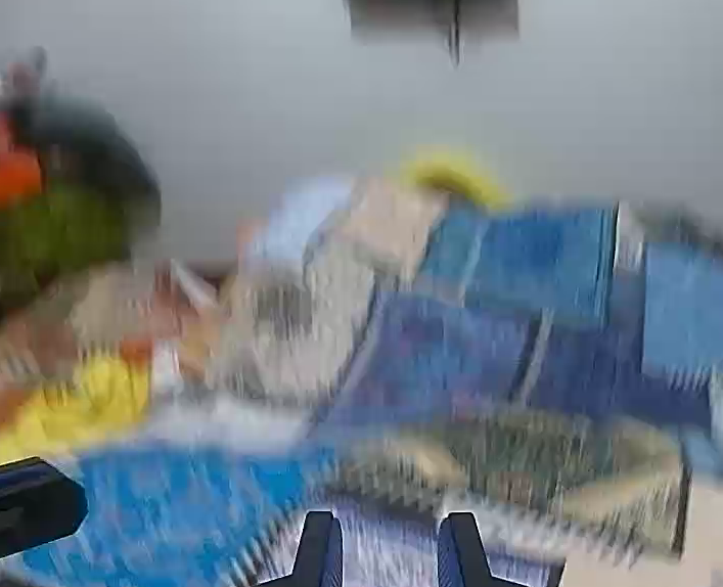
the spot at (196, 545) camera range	39 centimetres
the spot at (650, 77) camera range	133 centimetres
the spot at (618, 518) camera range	37 centimetres
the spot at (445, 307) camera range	77 centimetres
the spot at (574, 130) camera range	145 centimetres
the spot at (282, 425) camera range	64 centimetres
